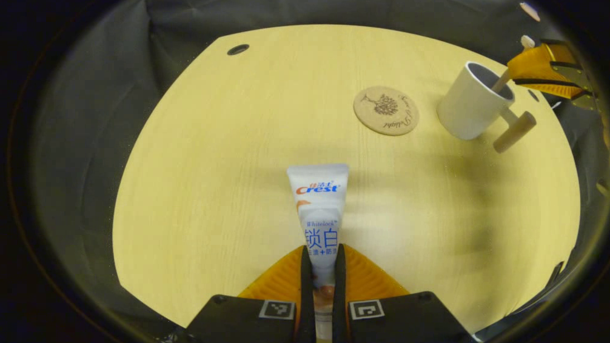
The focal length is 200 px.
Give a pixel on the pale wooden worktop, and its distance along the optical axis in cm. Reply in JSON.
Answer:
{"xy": [221, 144], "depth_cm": 22.5}

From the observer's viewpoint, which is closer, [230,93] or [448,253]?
[448,253]

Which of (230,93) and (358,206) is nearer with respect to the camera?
(358,206)

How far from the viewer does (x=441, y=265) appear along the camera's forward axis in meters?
0.139

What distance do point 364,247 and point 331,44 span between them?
40.5 centimetres

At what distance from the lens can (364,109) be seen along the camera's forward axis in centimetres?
22.3

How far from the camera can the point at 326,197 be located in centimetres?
12.2

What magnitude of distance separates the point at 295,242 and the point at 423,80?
334 millimetres

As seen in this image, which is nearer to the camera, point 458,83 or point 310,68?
point 458,83

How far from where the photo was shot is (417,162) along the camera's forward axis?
19.1 centimetres

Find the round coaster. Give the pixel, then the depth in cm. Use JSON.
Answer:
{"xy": [385, 110], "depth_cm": 21.9}

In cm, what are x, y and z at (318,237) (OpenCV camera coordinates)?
(0.8, 4.8, 11.6)

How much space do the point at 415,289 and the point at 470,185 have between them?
0.498 feet

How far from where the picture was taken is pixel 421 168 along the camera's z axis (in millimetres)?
187

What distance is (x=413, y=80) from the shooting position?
248 millimetres

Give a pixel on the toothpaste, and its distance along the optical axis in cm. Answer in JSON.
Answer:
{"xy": [318, 211], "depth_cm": 12.0}

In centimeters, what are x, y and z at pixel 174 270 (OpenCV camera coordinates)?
(-16.0, 13.6, 16.2)

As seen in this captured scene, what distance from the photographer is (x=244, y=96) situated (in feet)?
0.849

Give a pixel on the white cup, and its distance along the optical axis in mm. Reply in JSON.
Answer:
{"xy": [469, 103], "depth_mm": 144}

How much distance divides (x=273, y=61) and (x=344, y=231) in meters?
0.331

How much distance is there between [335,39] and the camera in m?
0.321
